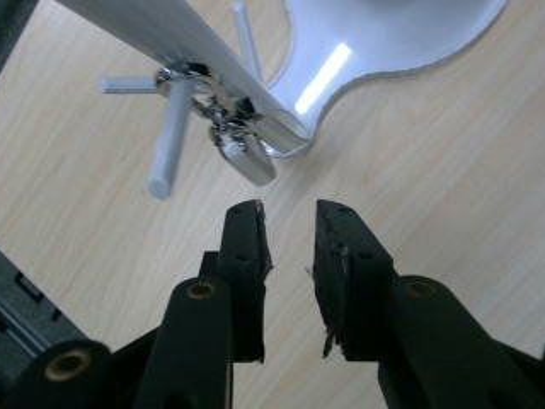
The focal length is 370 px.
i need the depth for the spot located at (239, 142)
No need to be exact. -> 19 cm
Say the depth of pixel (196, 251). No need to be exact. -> 34 cm
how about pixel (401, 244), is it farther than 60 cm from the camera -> no
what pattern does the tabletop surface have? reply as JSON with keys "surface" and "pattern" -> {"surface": "tabletop", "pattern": "light wood grain"}
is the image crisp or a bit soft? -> a bit soft and grainy
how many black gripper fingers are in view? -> two
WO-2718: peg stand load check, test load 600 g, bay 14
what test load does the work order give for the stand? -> 600 g
